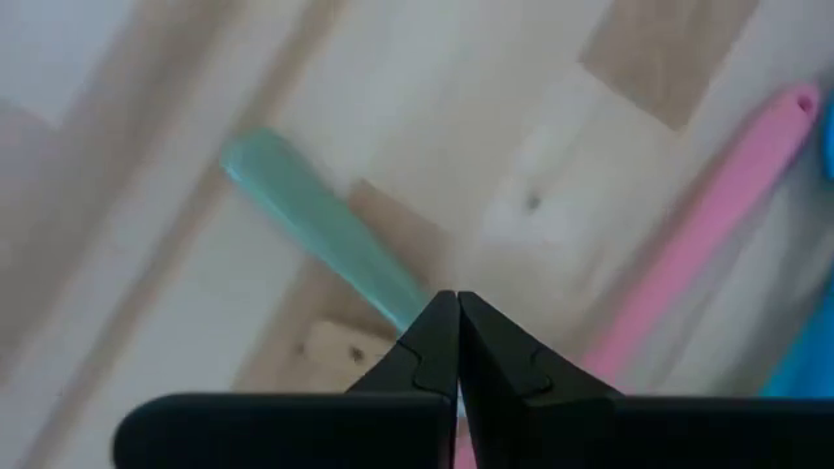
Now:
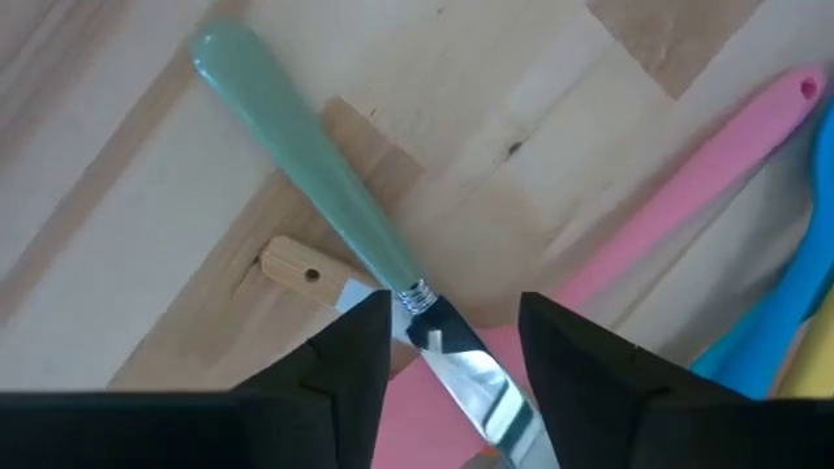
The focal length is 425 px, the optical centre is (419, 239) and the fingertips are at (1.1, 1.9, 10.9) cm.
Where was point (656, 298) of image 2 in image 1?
[703, 333]
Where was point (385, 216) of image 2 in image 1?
[421, 285]
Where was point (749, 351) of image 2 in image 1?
[819, 371]
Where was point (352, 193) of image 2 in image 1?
[385, 267]
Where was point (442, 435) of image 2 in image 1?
out of view
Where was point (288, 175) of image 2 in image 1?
[322, 259]
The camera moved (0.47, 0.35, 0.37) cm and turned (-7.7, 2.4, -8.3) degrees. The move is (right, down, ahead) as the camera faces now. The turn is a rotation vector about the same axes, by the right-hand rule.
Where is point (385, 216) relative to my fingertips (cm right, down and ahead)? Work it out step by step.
In image 1: (421, 285)
Lens distortion: small, but the point shifts too little to triangulate reliably
Depth by eye ~ 13.3 cm
Right of the camera = (x - centre x) * depth / focal length = (385 - 419) * 13.3 / 425 = -1.1 cm
Down from the camera = (y - centre y) * depth / focal length = (216 - 239) * 13.3 / 425 = -0.7 cm
From the fingertips = (right, down, depth) - fingertips = (-1.1, -0.7, 13.3) - (1.1, 1.9, 10.9) = (-2.2, -2.6, 2.4) cm
Would closing now pinch that exact spot? no
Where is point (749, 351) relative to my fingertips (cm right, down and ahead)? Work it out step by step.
In image 1: (819, 371)
Lens distortion: small
With the camera's turn undone = (819, 371) rotated by (7.7, -2.4, 8.3) degrees = (755, 357)
Shift in x = 755 - 749 = 6 px, too small to triangulate
Depth by eye ~ 14.5 cm
Right of the camera ~ 11.4 cm
Down from the camera ~ 3.9 cm
From the fingertips = (right, down, depth) - fingertips = (11.4, 3.9, 14.5) - (1.1, 1.9, 10.9) = (10.3, 2.0, 3.6) cm
Would closing now pinch that exact spot? no
